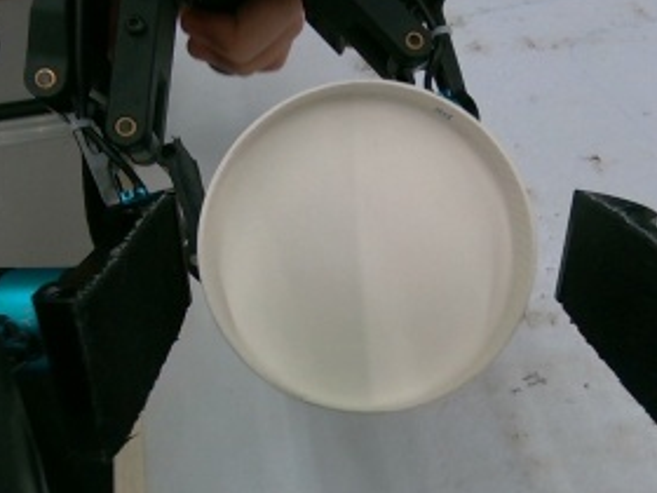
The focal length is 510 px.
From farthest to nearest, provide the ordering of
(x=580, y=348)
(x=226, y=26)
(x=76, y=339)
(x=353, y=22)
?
1. (x=580, y=348)
2. (x=226, y=26)
3. (x=353, y=22)
4. (x=76, y=339)

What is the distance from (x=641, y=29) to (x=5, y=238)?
119.5cm

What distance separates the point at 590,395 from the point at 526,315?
4.2cm

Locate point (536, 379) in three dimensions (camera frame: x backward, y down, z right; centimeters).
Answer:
(-21.3, 5.6, 8.8)

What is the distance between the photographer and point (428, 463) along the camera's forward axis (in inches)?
7.70

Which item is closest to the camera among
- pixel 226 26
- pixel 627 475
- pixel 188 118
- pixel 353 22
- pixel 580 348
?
pixel 353 22

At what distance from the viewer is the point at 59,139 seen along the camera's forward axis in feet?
4.261

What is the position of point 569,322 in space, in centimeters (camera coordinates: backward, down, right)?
(-22.8, 3.4, 10.8)

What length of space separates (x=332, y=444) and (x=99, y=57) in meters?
0.158

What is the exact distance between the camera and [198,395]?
218 mm

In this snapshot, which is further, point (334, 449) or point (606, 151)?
point (606, 151)

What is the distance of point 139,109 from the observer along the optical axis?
0.390 feet

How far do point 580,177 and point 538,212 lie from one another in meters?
0.039

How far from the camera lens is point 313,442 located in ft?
0.666

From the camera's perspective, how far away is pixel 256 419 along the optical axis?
210mm

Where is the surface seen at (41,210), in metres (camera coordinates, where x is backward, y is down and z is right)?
(-1.153, -0.082, -0.649)

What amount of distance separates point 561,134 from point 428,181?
0.244 meters

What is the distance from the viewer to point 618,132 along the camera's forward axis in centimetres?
30.2

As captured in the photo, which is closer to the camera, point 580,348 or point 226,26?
point 226,26

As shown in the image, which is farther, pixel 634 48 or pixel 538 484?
pixel 634 48

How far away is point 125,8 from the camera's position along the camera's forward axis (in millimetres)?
122

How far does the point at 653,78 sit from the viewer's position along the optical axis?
0.332m

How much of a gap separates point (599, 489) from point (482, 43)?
0.298 metres
